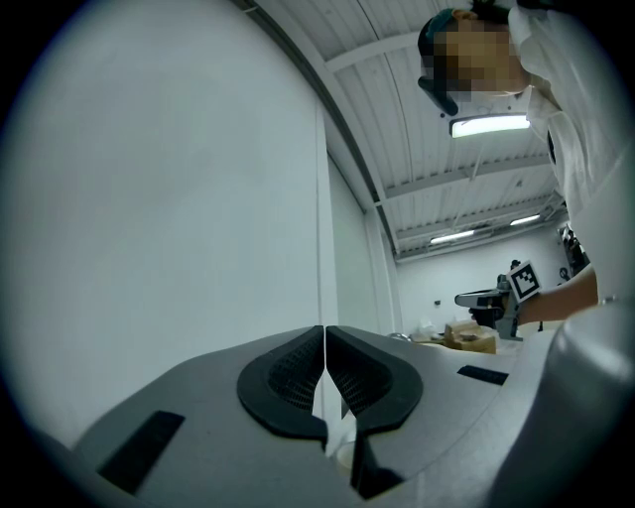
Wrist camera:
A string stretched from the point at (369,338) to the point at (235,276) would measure 174 millimeters.
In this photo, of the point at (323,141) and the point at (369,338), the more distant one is the point at (323,141).
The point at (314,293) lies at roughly 327 millimeters from the camera.
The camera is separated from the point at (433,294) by 3859 millimeters.
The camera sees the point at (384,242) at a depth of 2925 millimeters.
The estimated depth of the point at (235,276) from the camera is 181 millimeters.
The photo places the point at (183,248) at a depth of 128 millimeters.
